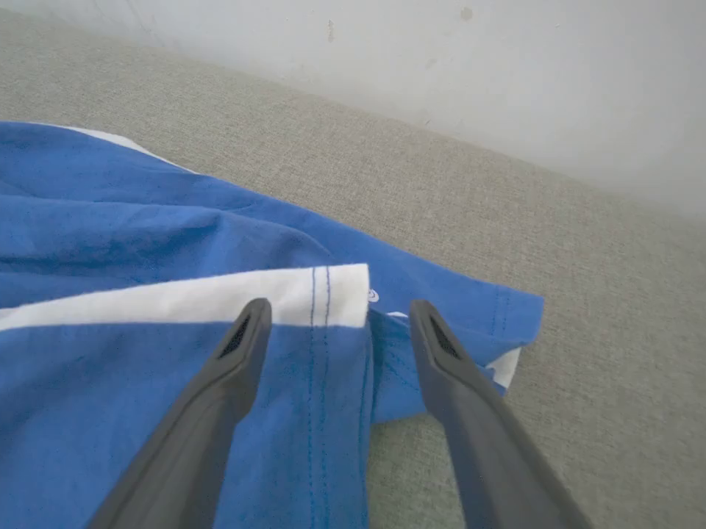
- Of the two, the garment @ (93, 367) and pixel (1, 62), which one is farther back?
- It's pixel (1, 62).
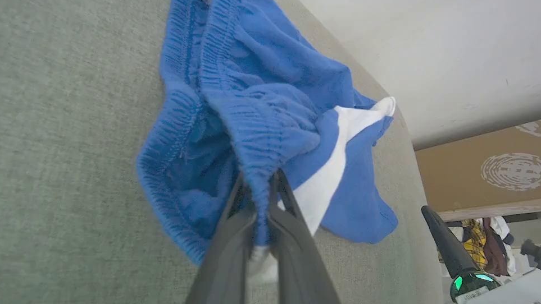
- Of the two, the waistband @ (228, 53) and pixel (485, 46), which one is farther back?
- It's pixel (485, 46).
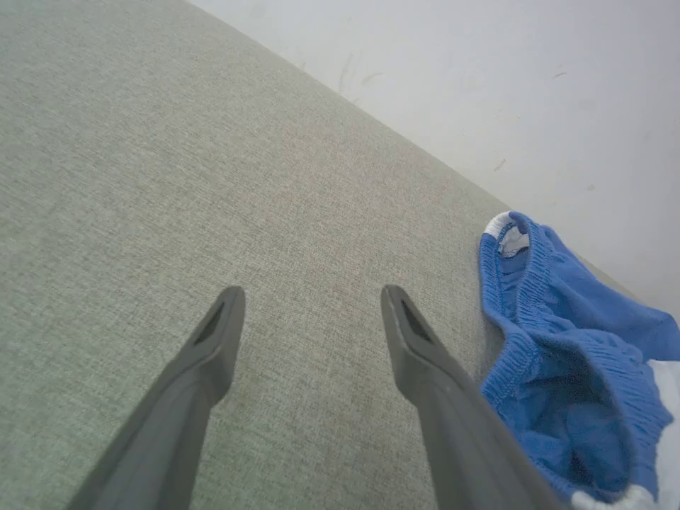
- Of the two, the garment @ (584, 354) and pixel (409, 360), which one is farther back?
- It's the garment @ (584, 354).
